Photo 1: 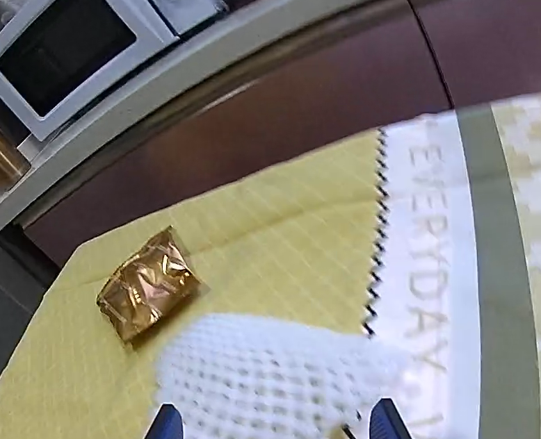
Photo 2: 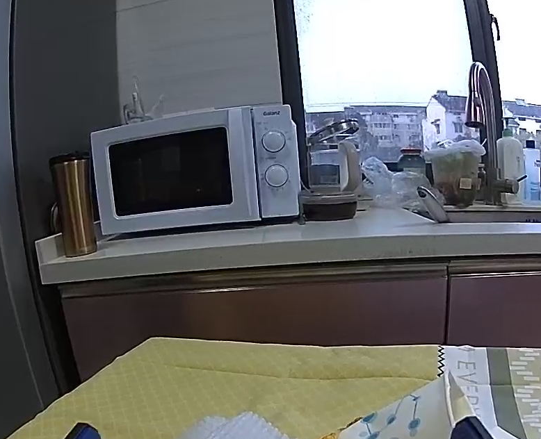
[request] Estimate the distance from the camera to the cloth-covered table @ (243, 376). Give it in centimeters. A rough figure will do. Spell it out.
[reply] Forty-one centimetres.
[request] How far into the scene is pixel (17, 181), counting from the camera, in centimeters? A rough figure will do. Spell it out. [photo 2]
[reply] Seventy-one centimetres.
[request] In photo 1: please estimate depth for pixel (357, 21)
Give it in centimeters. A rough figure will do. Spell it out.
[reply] Fifty centimetres.
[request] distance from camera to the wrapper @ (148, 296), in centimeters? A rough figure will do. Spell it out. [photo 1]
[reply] Twenty-seven centimetres.
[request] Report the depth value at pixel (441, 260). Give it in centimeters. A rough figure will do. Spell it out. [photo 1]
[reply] Eighteen centimetres.
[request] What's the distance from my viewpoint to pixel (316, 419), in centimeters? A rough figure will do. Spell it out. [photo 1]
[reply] Fourteen centimetres.
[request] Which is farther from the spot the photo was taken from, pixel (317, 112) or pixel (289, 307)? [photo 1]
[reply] Pixel (317, 112).
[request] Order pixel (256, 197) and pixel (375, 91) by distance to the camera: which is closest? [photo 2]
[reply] Pixel (256, 197).
